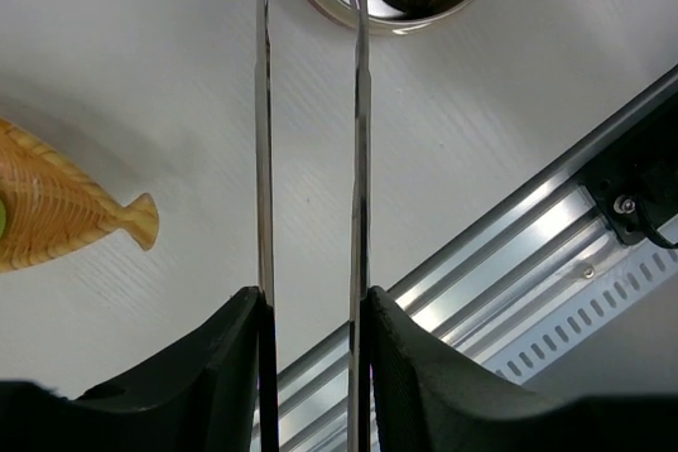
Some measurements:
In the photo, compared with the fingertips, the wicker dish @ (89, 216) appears higher.
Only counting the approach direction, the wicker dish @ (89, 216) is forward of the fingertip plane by 10.2 cm.
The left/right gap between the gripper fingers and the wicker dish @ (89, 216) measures 12.4 cm to the left.
